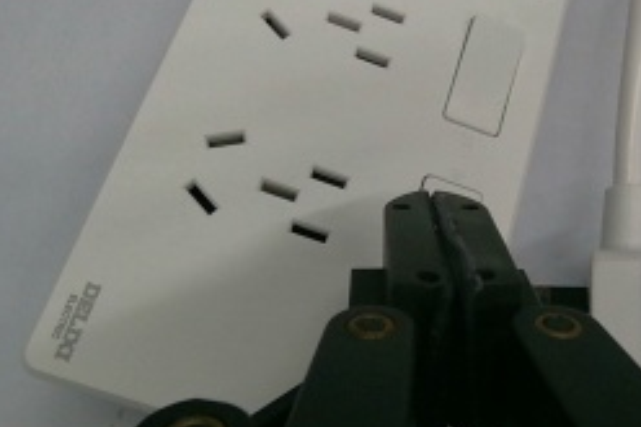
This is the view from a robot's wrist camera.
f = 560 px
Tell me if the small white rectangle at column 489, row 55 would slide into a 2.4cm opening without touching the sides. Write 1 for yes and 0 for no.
1

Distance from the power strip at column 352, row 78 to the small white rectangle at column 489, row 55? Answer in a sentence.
The real-world distance between the small white rectangle at column 489, row 55 and the power strip at column 352, row 78 is approximately 34mm.

